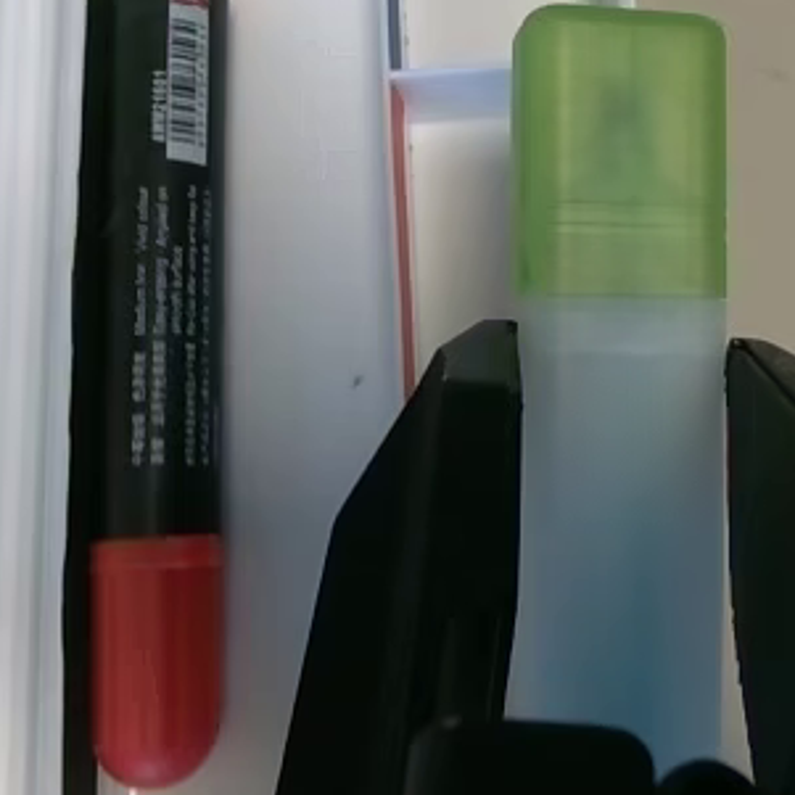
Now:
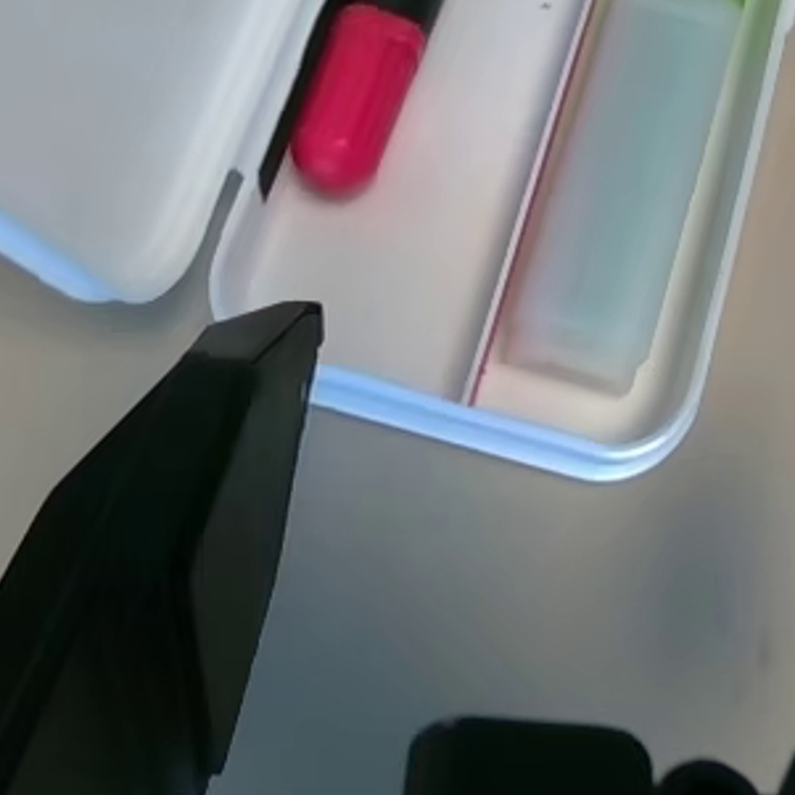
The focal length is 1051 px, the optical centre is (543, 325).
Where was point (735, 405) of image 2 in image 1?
out of view
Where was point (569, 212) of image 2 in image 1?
hidden
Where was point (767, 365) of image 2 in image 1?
out of view
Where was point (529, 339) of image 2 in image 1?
out of view
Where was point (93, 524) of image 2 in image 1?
on the gripper
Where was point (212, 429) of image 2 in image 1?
on the gripper
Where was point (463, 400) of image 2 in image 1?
out of view
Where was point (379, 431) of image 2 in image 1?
out of view
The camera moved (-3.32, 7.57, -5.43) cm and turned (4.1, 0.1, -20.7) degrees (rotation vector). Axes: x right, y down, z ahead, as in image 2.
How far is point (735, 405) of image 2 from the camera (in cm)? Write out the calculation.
Match in image 1: out of view, so can't triangulate
Depth by eye ~ 18.6 cm
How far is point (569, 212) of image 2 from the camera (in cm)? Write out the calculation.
Match in image 1: hidden, so can't triangulate
Depth by eye ~ 19.3 cm
